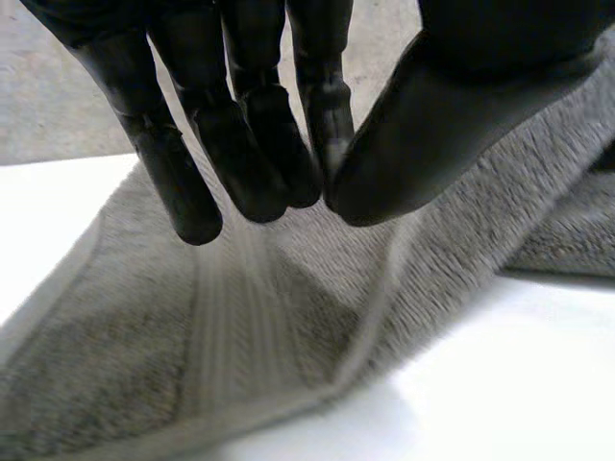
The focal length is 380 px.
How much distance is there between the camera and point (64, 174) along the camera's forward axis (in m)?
0.481

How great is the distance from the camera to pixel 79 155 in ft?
1.834

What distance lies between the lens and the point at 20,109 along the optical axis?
508 millimetres

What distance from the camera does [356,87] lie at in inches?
31.09

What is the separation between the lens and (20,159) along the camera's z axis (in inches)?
20.59

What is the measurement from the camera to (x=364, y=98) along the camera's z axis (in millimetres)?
809

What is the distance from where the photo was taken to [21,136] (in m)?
0.518
